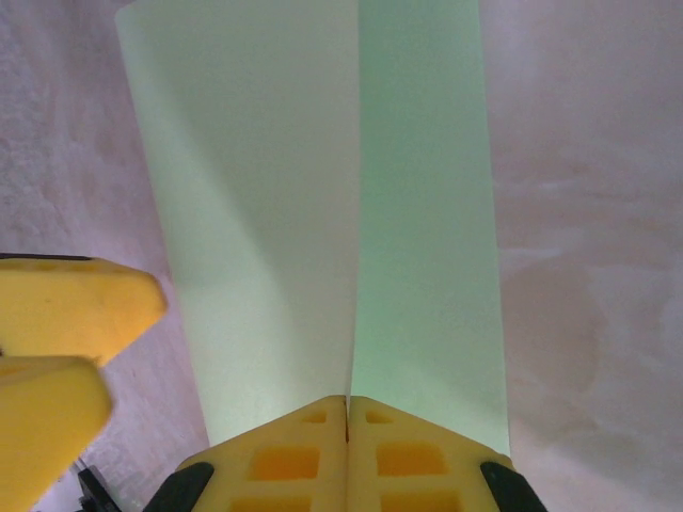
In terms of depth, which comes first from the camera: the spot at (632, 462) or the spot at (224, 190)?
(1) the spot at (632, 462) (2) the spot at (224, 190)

(1) the spot at (632, 462)

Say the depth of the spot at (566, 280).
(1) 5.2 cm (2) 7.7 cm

(2) 7.7 cm

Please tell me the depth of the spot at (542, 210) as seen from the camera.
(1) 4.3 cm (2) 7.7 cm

(2) 7.7 cm

